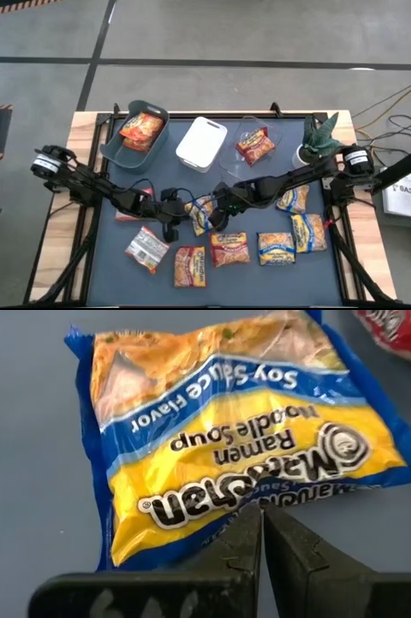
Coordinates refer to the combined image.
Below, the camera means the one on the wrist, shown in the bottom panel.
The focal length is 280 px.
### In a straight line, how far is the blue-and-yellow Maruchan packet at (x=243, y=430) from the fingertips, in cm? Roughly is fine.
Looks like 4 cm.

